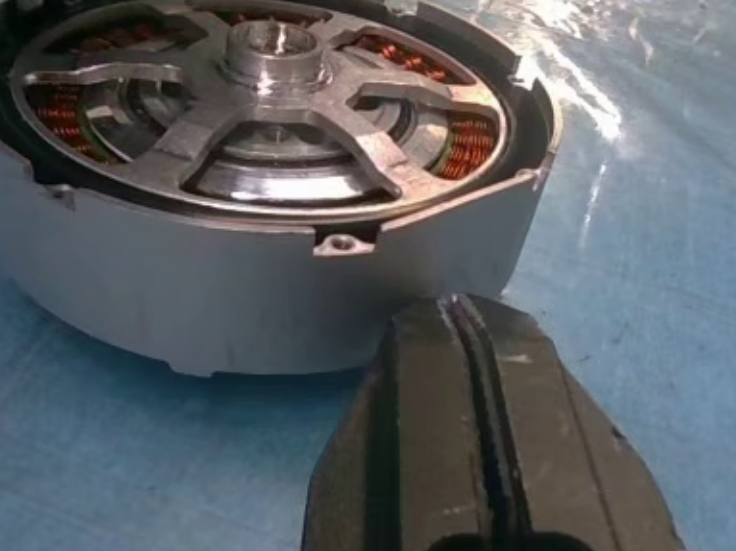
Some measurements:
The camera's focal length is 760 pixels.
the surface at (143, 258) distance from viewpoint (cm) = 9.4
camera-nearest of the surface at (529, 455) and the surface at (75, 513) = surface at (529, 455)
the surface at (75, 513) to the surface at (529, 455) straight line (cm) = 6.1
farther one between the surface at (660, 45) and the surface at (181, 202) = surface at (660, 45)
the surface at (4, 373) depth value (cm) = 11.1
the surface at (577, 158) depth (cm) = 18.4
